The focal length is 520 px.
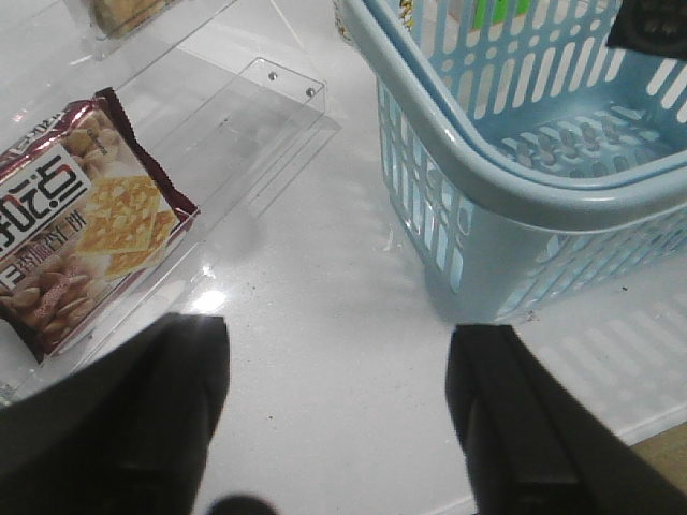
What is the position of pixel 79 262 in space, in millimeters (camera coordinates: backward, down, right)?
(-346, 19, -172)

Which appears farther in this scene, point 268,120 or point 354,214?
point 268,120

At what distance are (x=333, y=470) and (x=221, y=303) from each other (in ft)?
0.471

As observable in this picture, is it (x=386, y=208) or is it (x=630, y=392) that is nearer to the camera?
(x=630, y=392)

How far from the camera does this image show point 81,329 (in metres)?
0.365

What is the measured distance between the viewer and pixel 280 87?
53.3 cm

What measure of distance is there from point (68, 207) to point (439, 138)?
23.5cm

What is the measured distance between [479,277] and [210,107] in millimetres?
328

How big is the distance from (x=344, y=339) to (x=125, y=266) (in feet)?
0.537

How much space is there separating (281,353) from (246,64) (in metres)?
0.328

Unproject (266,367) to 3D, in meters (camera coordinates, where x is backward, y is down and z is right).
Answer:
(-0.364, 0.092, -0.054)

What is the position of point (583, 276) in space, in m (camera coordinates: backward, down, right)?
(-0.349, 0.028, 0.157)

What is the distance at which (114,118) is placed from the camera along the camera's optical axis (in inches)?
13.61

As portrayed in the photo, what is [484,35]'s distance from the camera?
39.7 cm

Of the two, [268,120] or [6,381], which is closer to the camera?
[6,381]

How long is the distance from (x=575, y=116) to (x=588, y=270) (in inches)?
8.12

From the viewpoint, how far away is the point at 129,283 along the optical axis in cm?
38.3

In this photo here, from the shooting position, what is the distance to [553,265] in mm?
303

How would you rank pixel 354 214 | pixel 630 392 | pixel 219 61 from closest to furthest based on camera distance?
1. pixel 630 392
2. pixel 354 214
3. pixel 219 61

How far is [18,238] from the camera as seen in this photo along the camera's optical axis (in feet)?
1.019

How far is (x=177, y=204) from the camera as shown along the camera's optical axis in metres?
0.403

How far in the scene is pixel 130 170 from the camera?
1.177 ft

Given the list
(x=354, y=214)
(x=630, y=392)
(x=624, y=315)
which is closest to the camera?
(x=630, y=392)
